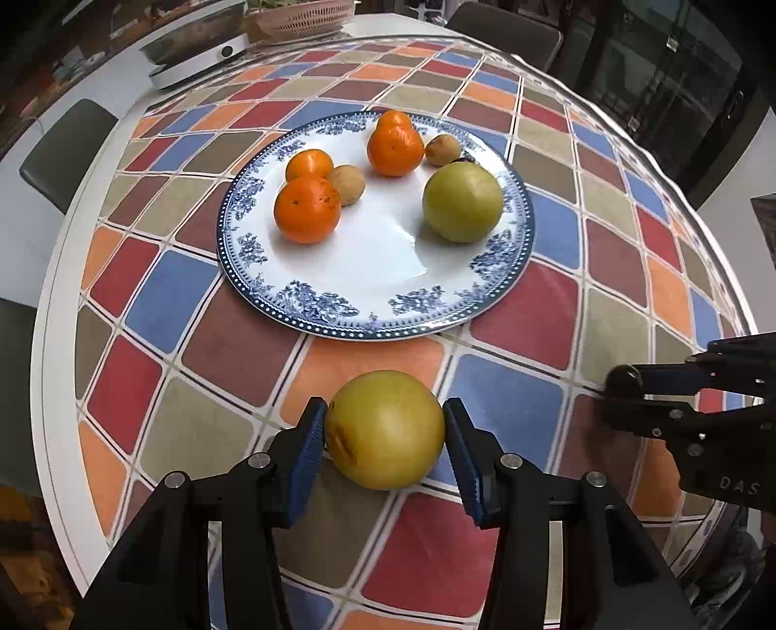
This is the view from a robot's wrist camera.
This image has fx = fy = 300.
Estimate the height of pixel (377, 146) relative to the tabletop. 3.0 centimeters.
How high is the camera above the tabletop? 14.7 centimeters.
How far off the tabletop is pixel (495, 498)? 7.0 centimeters.
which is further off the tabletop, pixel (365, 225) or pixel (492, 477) Pixel (492, 477).
